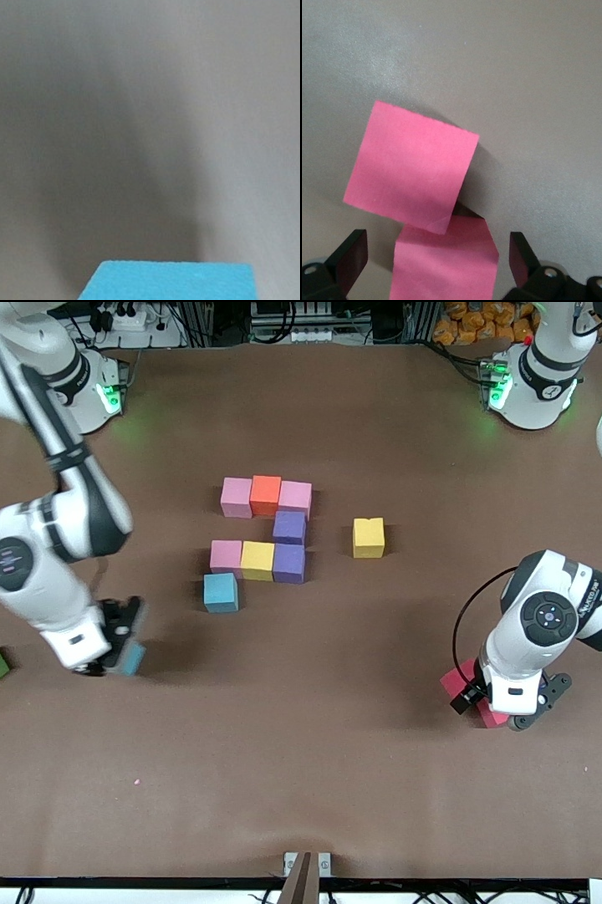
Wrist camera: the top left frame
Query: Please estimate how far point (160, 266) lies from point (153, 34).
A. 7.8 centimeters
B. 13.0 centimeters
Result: B. 13.0 centimeters
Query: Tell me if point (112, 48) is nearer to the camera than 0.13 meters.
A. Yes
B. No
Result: B. No
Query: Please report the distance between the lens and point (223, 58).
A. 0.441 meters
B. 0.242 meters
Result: B. 0.242 meters
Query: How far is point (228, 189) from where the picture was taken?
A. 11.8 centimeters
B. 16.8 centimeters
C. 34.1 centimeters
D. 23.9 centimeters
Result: D. 23.9 centimeters
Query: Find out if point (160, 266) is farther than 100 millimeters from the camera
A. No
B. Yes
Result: B. Yes
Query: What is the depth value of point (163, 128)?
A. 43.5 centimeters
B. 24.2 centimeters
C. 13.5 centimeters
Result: B. 24.2 centimeters
